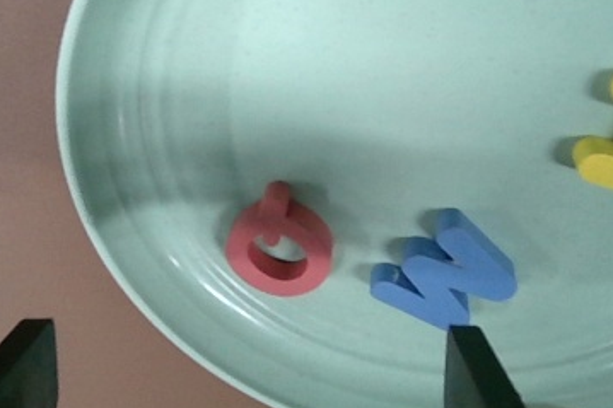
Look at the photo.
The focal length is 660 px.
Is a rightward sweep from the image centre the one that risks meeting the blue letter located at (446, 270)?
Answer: yes
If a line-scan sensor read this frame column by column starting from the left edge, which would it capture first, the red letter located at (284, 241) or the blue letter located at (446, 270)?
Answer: the red letter
